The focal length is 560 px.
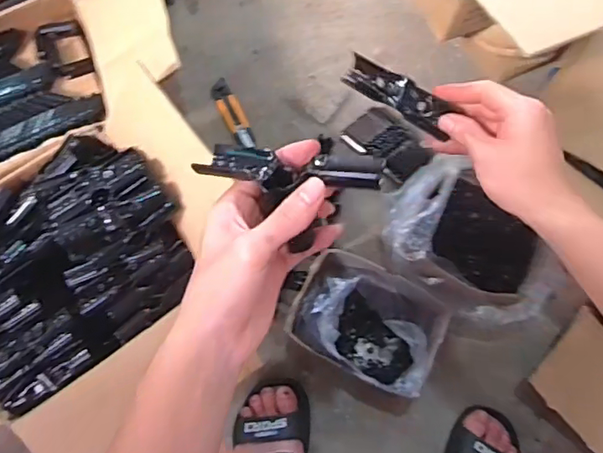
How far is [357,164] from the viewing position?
36.51 inches

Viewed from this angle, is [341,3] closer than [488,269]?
No

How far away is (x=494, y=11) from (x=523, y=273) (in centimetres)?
38.1

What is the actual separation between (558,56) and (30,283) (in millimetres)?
854

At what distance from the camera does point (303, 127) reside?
946 mm

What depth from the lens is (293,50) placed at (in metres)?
1.008

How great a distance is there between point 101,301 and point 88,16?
438 millimetres

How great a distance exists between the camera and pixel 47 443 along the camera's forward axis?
714 mm

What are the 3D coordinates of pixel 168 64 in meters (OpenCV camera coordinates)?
(-0.183, -0.223, 0.771)

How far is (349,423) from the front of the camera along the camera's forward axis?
82.6 centimetres

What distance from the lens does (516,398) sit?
0.852 metres

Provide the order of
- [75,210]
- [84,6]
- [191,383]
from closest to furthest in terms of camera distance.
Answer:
[191,383], [75,210], [84,6]

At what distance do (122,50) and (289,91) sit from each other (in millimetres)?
288

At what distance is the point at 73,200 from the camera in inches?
28.24

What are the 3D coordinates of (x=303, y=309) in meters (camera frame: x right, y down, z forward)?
(0.002, 0.118, 0.791)

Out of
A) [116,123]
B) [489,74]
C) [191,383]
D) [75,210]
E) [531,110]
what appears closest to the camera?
[191,383]

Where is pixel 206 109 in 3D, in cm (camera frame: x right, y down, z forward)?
(-16.1, -19.8, 95.0)

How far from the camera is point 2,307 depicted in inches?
26.86

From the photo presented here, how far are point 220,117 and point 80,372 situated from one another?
1.513ft

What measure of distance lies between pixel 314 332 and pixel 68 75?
574 millimetres

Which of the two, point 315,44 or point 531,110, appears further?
point 315,44

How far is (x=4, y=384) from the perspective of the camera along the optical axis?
699 mm

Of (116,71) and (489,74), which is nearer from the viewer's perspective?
(116,71)
